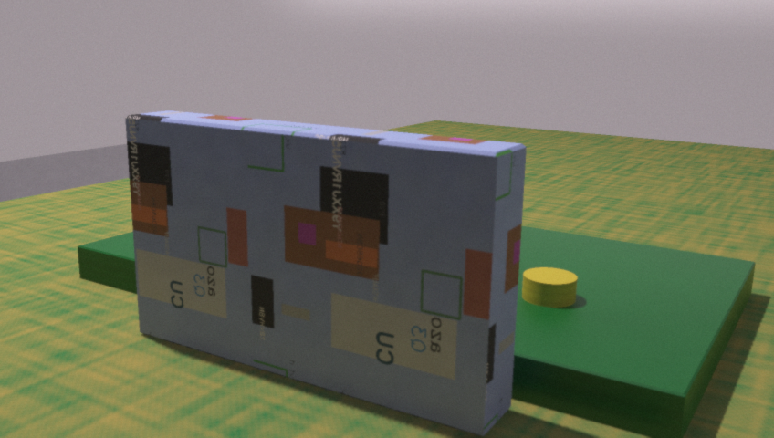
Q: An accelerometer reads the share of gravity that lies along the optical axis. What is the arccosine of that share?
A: 76°
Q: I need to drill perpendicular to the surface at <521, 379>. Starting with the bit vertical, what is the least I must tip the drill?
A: 90°
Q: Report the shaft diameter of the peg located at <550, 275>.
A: 1.6 centimetres
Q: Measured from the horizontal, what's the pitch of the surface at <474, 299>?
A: 90°
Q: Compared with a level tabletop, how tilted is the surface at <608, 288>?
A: 0°
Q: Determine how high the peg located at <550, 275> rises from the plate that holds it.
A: 0.7 centimetres
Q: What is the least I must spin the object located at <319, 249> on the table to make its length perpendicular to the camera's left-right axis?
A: 59°
